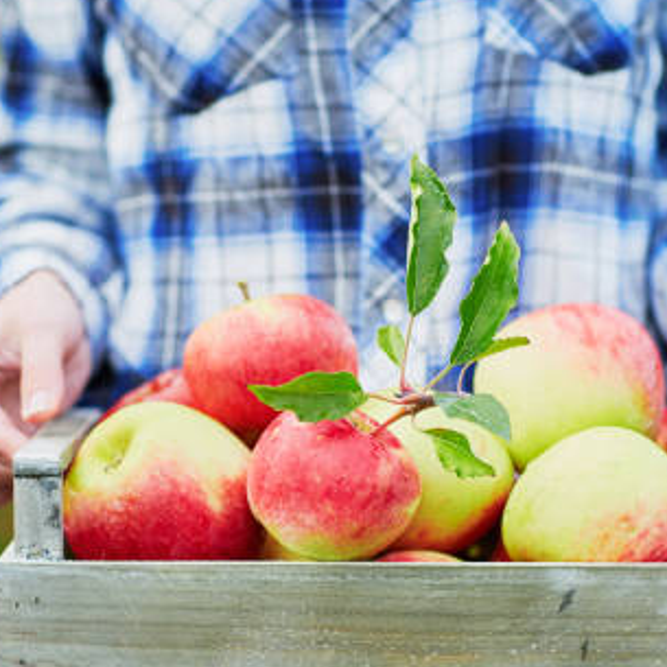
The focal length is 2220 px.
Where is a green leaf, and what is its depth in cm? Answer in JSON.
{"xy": [427, 237], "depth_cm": 101.3}
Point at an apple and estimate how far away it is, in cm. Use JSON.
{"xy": [606, 504], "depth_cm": 101.9}
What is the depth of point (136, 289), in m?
1.255
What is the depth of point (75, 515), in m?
1.042
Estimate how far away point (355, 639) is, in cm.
98.0
